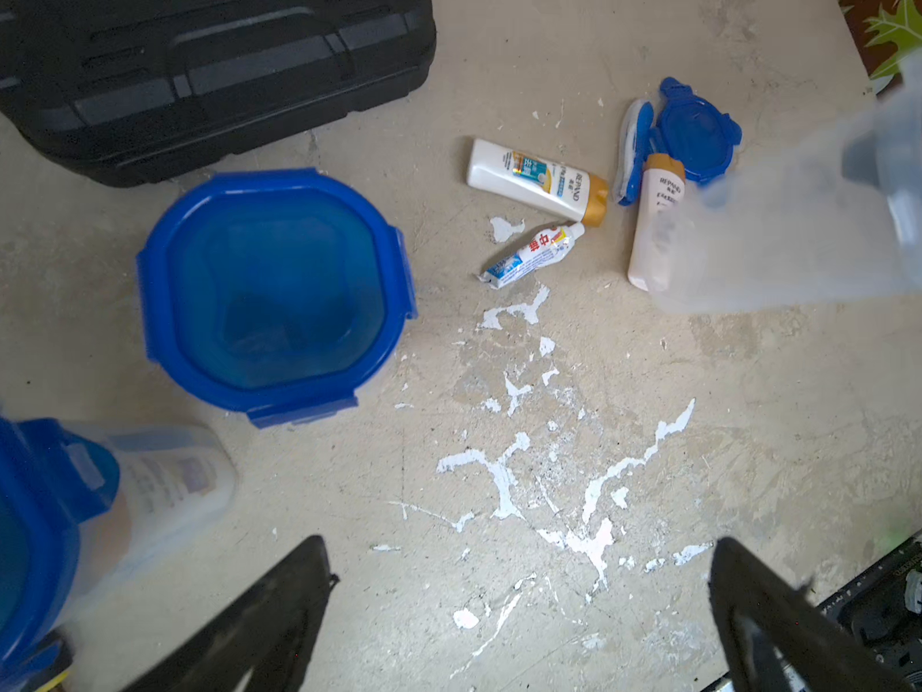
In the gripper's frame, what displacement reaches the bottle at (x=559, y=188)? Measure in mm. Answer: right by 33 millimeters / up by 49 millimeters / forward by 274 millimeters
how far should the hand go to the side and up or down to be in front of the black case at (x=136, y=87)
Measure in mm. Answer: left by 203 millimeters / up by 108 millimeters
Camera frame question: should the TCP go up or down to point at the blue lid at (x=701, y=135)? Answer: up
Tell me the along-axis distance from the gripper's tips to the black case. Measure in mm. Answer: 178 millimeters
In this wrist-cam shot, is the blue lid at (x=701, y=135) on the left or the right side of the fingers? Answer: right
